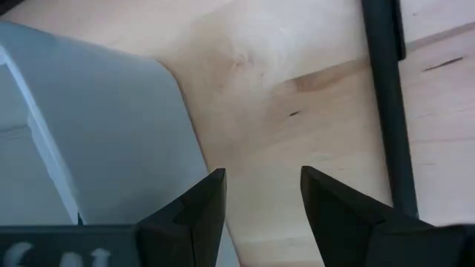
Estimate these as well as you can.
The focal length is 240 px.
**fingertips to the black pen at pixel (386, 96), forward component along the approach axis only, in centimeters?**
0.7 cm.

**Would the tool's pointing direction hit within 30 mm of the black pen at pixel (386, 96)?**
no

